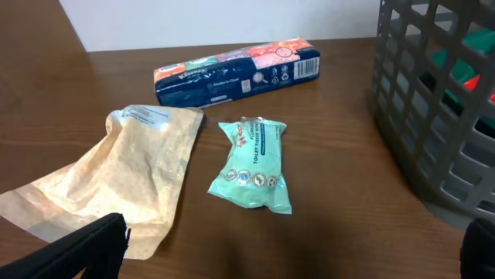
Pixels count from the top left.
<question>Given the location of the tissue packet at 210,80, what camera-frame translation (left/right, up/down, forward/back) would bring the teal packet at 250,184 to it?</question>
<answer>left: 2.3in, up: 5.3in and forward: 5.4in</answer>
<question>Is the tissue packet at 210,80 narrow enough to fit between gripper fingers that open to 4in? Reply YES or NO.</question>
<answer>YES</answer>
